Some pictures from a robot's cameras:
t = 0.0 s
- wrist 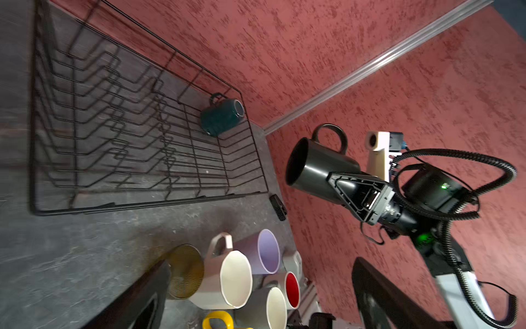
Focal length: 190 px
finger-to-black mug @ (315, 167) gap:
0.20 m
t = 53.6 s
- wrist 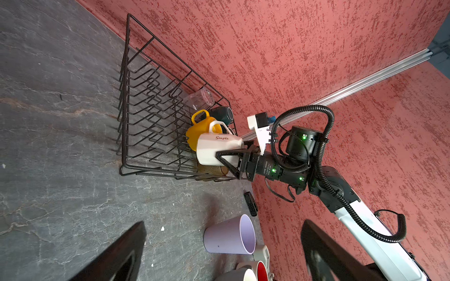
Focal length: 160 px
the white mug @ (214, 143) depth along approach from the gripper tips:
0.29 m
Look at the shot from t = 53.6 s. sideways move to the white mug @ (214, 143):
0.02 m left
